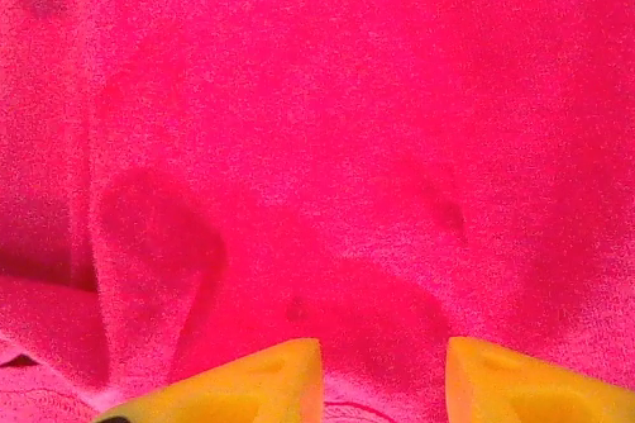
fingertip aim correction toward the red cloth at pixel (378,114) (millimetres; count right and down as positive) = -1, -33
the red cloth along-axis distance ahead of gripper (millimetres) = 45
